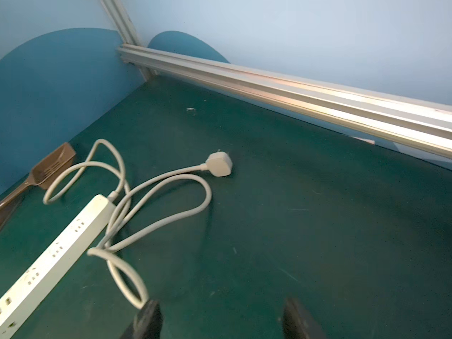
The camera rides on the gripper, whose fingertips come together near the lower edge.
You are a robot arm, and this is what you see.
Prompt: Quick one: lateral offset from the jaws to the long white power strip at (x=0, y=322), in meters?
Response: Left 0.288m

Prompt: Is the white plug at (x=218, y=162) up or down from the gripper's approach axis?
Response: Down

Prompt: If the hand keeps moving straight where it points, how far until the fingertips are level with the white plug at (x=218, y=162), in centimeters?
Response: 27.3cm

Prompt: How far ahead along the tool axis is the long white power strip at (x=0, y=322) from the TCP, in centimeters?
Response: 14.1cm

